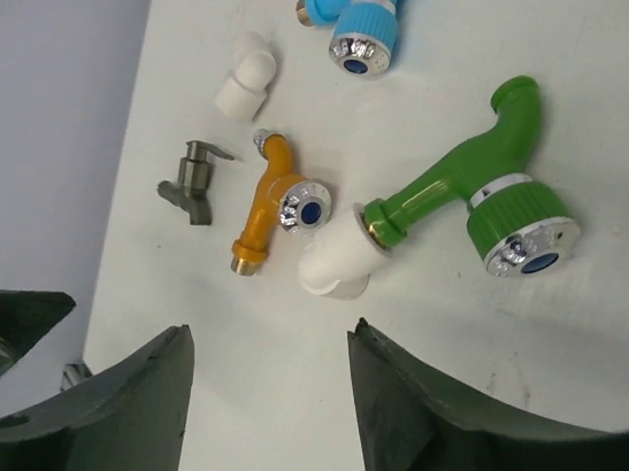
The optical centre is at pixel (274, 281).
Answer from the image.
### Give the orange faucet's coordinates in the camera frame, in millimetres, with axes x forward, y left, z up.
(286, -11, 51)

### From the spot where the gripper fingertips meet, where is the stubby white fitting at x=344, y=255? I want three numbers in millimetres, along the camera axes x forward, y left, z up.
(91, -39, 31)

